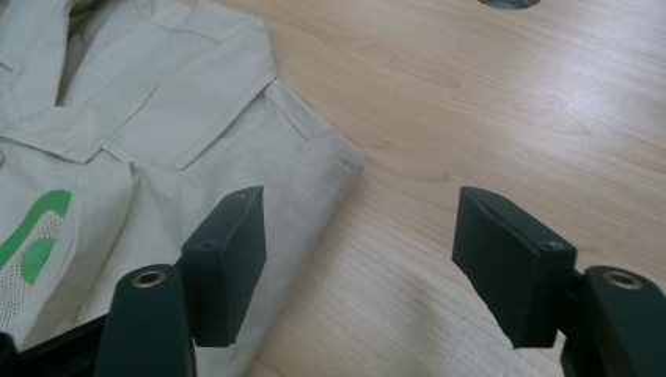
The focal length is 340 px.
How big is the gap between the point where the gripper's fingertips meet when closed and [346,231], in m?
0.039

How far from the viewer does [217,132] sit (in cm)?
17.1

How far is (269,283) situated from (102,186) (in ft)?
0.276

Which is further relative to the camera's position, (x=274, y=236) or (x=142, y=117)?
(x=142, y=117)

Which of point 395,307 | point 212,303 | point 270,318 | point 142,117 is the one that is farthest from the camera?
point 142,117

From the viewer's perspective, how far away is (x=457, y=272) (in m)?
0.138

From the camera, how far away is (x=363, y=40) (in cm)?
21.5

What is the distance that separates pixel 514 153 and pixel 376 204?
7.4 cm

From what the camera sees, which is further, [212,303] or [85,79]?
[85,79]

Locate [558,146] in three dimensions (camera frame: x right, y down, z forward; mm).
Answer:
(111, -20, 166)

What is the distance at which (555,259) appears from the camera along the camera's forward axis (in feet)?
0.213

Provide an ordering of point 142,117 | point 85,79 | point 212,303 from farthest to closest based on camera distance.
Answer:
point 85,79, point 142,117, point 212,303

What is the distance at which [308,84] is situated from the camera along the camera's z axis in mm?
197

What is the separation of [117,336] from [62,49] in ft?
0.699

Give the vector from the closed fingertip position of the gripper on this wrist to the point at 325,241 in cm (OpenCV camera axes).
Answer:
(-1.2, 1.6, 3.5)

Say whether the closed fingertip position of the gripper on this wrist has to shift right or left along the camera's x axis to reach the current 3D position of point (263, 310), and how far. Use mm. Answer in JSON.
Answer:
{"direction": "left", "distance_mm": 31}

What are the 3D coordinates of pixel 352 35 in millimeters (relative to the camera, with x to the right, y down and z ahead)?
(13, -98, 217)

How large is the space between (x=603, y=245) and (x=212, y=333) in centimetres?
15.5

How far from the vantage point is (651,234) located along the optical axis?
14.2cm

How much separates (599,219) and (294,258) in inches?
5.20

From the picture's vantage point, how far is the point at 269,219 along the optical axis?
4.77 inches

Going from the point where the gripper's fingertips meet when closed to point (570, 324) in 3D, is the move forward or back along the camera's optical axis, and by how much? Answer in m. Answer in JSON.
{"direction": "back", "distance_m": 0.049}

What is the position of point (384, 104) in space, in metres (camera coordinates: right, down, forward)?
(0.028, -0.046, 0.186)

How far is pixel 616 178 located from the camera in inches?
6.14

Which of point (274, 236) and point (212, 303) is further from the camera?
point (274, 236)

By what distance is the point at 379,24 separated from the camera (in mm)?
222

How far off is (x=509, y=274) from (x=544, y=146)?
4.76 inches
